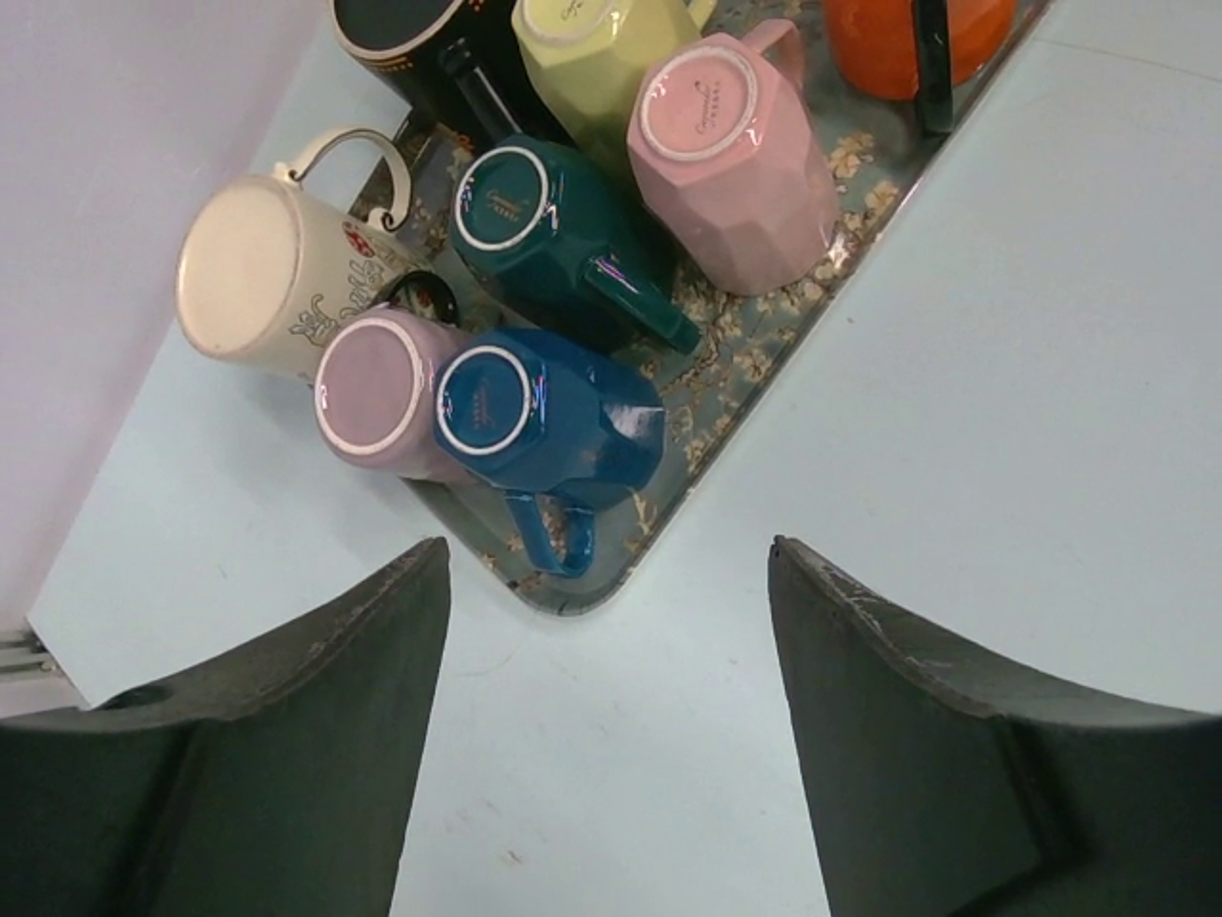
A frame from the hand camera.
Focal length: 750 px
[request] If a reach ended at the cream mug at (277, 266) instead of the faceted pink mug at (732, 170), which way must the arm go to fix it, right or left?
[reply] Right
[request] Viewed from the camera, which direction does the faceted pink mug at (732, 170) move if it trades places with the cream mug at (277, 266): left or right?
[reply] Left
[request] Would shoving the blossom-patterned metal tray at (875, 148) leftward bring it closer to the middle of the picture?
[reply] Yes
